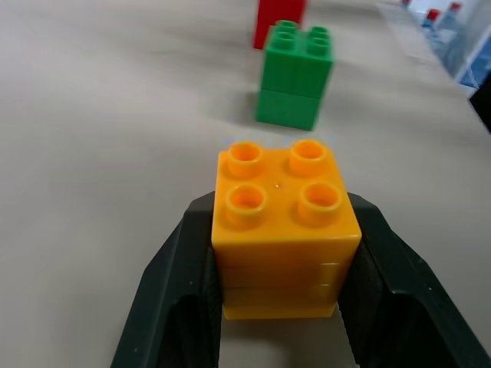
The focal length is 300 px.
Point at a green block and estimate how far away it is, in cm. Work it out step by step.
Location: (288, 110)
Edge pixels: (257, 104), (316, 115)
Apparent size = √((316 − 257)² + (115 − 104)²) = 60 px
Actual size ≈ 3.0 cm
Depth = focal length × actual size ÷ apparent size = 300 × 3.0 ÷ 60 = 15.0 cm
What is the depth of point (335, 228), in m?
0.065
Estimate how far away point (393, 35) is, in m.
0.273
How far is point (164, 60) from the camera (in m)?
0.188
